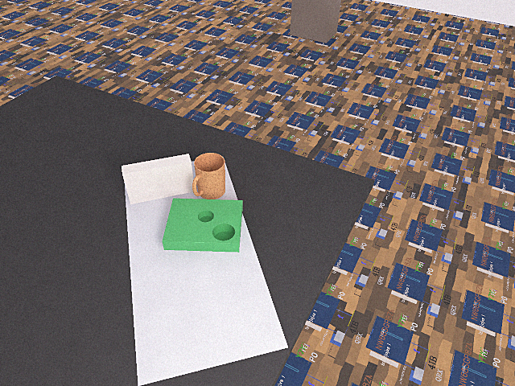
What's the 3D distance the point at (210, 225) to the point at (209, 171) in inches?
5 inches
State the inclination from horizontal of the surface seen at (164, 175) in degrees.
90 deg
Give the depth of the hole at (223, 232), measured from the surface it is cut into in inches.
1 inch
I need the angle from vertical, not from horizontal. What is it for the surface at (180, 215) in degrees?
90 deg
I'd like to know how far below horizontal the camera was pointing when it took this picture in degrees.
43 deg
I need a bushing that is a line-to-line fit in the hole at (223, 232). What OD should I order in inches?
2 inches
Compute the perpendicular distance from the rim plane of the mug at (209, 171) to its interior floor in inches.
4 inches
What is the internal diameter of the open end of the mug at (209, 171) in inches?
3 inches
